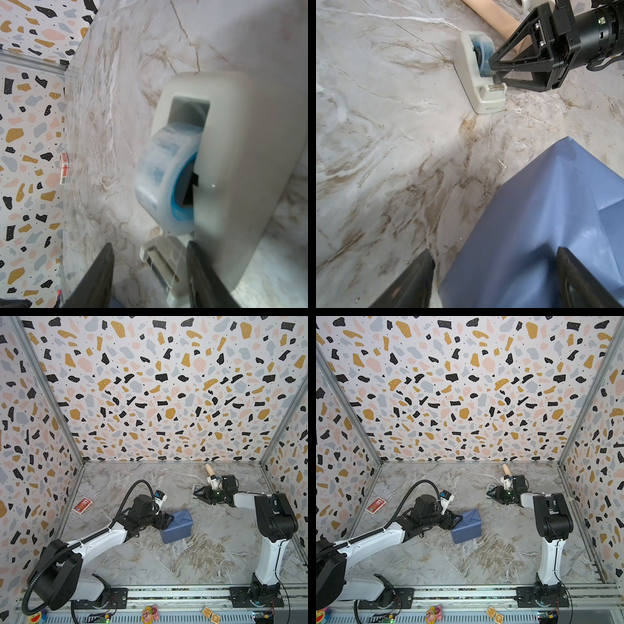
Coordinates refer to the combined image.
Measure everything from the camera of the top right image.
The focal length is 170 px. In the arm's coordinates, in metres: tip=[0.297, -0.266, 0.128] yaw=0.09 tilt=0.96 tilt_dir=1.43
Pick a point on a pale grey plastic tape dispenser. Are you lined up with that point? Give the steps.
Pale grey plastic tape dispenser: pixel (479, 88)
Where the gripper would land, going straight down: (494, 262)
Offset right in the picture ≈ 0.004 m
Offset up in the picture ≈ 0.213 m
Picture right, in the arm's axes = (cos(yaw), sin(yaw)) = (cos(0.09), sin(0.09)) = (0.996, 0.090)
Picture up, in the arm's axes = (-sin(yaw), cos(yaw)) = (-0.090, 0.996)
Move = offset right · picture right + offset up · picture up = 0.004 · (0.996, 0.090) + 0.213 · (-0.090, 0.996) = (-0.015, 0.213) m
New position = tip + move = (0.297, -0.266) + (-0.015, 0.213) = (0.282, -0.053) m
Length of the move = √((-0.015)² + 0.213²) = 0.214 m
Lined up (within 0.02 m)? 0.214 ≥ 0.02, so no
